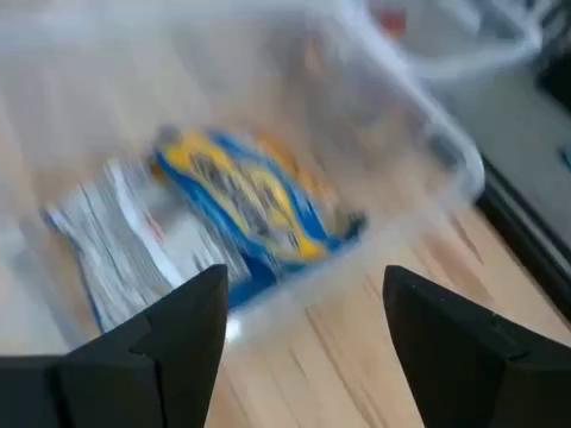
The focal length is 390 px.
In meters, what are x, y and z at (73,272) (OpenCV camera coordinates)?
(-0.157, 0.043, 0.275)

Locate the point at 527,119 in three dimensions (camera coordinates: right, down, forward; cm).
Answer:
(133.5, -52.2, 217.5)

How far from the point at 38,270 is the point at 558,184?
7.484 ft

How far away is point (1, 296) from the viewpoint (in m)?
0.25

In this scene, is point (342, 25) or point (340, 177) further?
point (340, 177)

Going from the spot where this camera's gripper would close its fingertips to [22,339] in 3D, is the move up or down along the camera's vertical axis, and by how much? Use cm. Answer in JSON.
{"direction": "down", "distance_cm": 6.3}

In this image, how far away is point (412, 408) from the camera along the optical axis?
297 millimetres

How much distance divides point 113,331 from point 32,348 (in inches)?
9.22

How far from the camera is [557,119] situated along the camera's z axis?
88.49 inches

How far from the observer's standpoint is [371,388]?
0.30 m

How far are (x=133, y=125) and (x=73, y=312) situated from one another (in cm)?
17.5

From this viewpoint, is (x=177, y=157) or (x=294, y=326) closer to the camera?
(x=177, y=157)

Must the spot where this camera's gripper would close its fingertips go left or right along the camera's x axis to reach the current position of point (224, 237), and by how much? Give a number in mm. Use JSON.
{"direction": "left", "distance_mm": 46}

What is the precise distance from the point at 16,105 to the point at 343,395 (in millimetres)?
370

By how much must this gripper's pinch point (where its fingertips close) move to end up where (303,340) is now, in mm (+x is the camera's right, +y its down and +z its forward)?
(8, 79, 191)

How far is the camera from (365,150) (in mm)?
347

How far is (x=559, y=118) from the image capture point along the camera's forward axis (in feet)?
7.42

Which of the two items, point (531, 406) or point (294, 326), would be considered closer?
point (531, 406)

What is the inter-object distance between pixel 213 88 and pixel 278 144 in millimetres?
86

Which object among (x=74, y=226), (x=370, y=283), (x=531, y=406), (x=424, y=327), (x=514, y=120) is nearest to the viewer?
(x=531, y=406)

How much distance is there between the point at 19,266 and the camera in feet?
0.87

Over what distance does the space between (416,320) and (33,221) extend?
11.79 inches

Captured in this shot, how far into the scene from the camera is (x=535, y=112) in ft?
7.31

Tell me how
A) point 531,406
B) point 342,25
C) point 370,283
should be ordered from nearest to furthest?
point 531,406, point 342,25, point 370,283

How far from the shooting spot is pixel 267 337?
0.962 feet

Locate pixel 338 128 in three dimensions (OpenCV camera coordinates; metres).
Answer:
(0.049, -0.080, 0.365)

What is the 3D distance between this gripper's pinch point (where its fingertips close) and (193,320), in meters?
0.04
